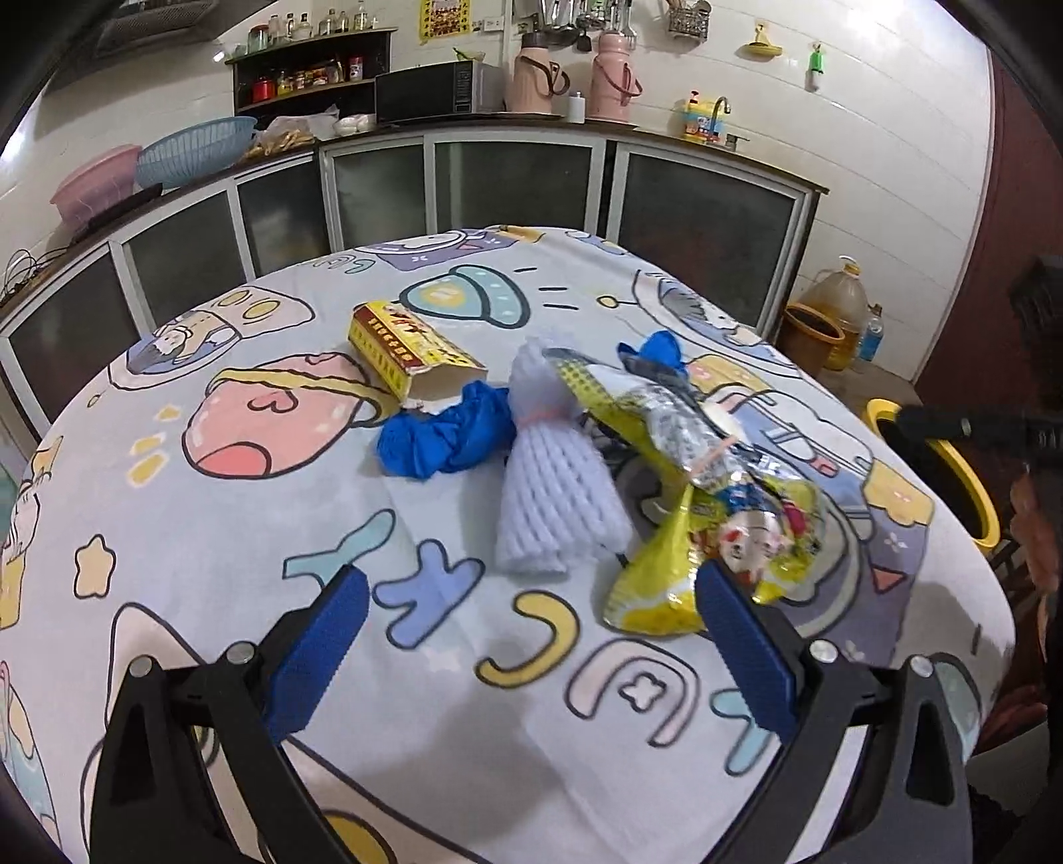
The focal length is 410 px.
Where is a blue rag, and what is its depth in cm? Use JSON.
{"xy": [448, 442], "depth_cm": 22.6}
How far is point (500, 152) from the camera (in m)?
1.049
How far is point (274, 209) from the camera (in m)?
1.108
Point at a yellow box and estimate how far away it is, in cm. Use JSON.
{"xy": [422, 367], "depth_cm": 22.5}
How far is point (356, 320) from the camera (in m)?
0.282
